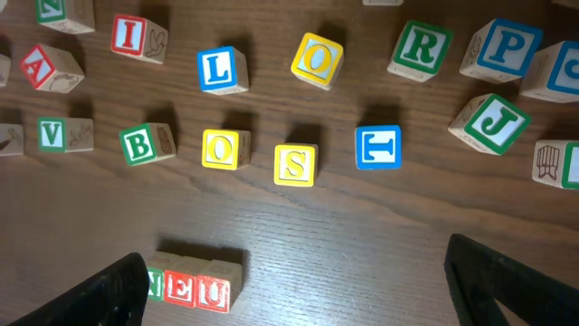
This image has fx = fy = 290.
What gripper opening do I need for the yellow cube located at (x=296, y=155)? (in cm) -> Around 3.1 centimetres across.
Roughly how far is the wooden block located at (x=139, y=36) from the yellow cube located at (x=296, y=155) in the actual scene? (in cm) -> Around 15.7 centimetres.
